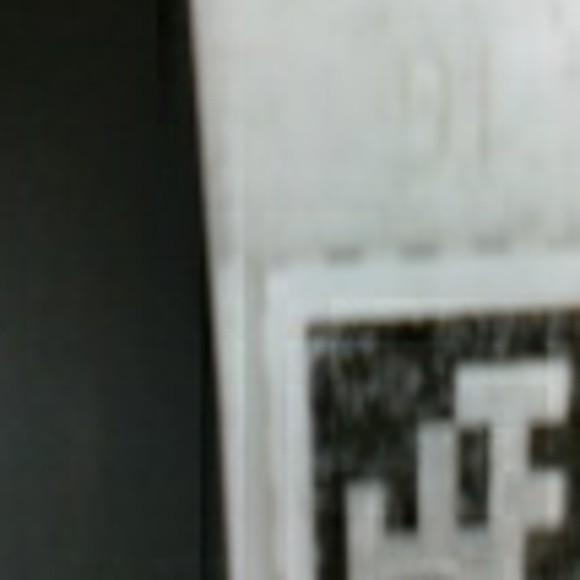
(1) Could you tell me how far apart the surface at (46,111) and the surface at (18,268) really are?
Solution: 1.0 cm.
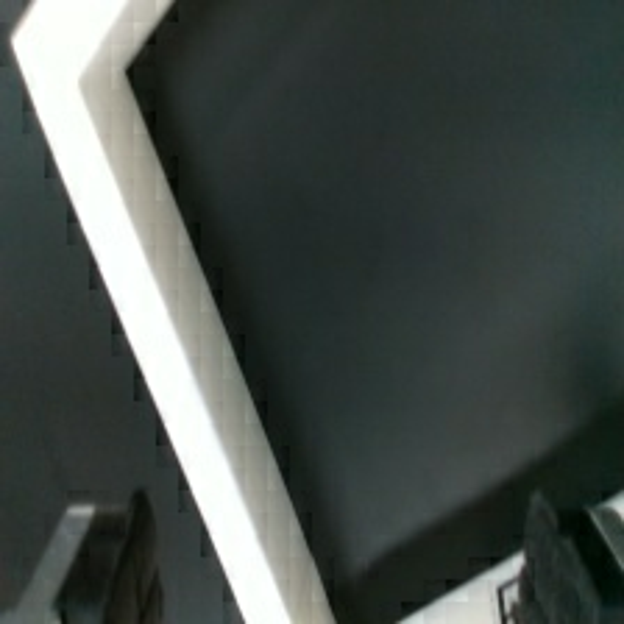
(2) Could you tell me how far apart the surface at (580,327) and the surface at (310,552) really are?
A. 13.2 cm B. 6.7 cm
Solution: A
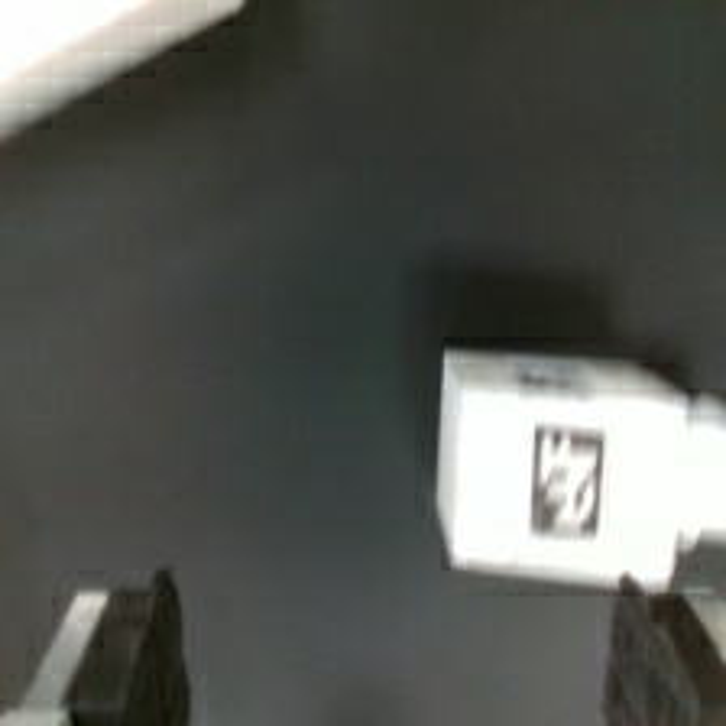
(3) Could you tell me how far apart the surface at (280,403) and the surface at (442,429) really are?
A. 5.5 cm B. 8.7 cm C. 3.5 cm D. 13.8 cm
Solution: A
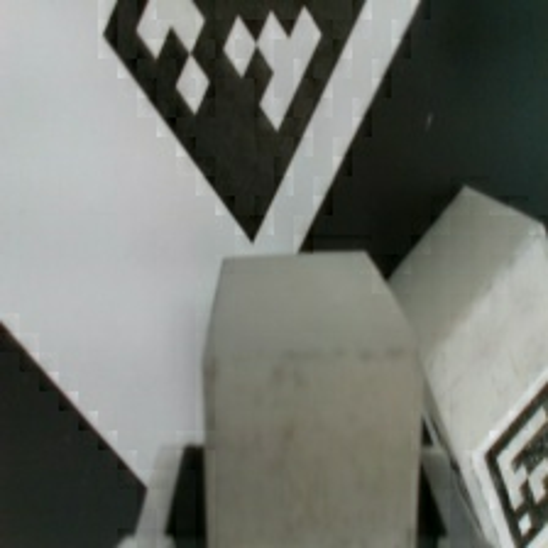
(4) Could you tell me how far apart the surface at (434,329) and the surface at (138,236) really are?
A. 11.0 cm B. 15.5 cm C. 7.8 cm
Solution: C
